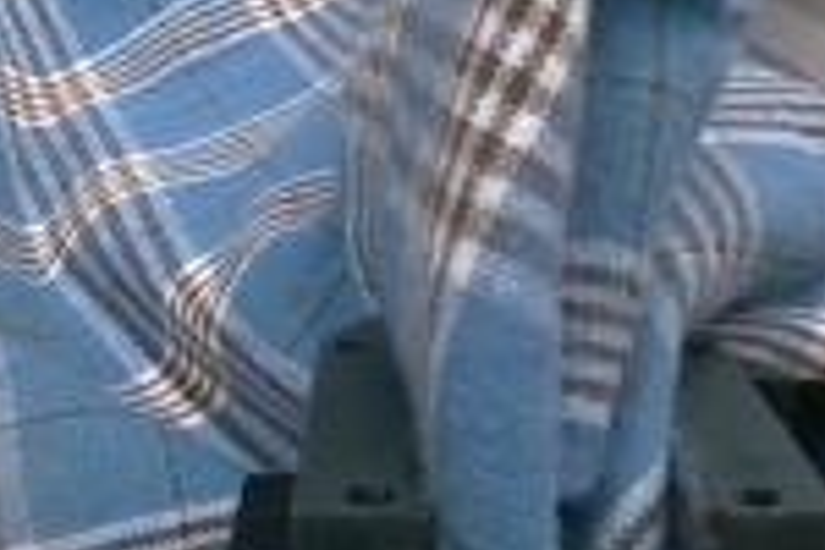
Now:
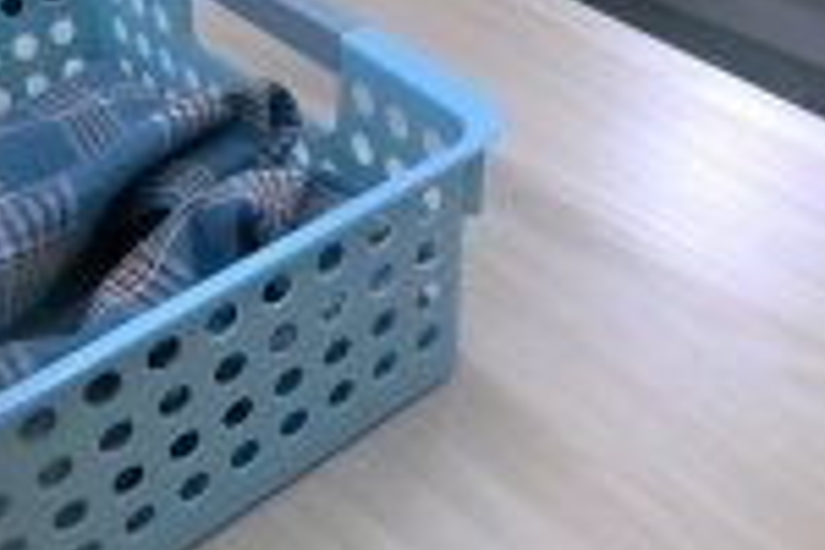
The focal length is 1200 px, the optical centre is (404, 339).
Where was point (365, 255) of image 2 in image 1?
out of view
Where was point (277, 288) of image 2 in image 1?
out of view
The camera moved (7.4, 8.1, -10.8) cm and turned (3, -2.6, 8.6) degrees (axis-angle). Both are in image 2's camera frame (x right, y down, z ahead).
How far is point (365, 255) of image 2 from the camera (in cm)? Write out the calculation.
Same point in image 1: out of view, so can't triangulate
Depth by eye ≈ 28.0 cm
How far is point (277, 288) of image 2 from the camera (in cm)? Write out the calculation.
Same point in image 1: out of view, so can't triangulate
Depth by eye ≈ 27.0 cm
